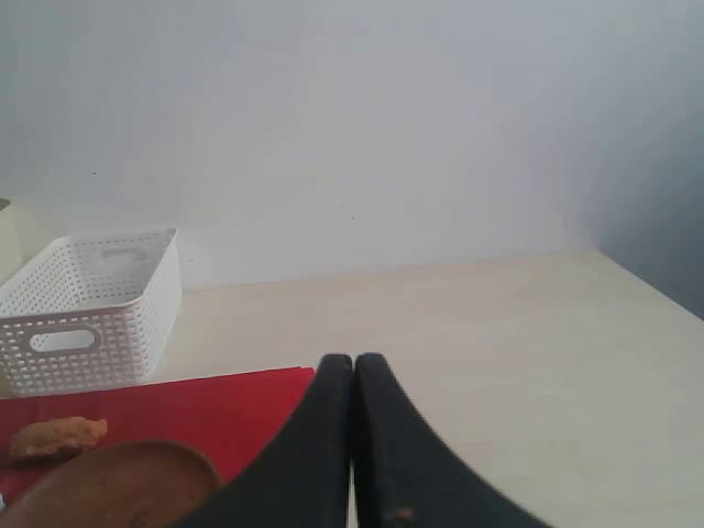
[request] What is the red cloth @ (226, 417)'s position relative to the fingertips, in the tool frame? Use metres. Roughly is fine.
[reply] 0.10 metres left; 0.22 metres down; 0.27 metres forward
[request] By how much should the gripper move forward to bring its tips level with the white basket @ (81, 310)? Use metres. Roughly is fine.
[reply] About 0.33 metres
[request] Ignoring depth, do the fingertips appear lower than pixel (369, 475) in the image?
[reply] No
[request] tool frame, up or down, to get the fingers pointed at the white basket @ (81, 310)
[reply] Down
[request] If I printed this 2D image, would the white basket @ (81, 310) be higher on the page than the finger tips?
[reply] Yes
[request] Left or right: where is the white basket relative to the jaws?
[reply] Left
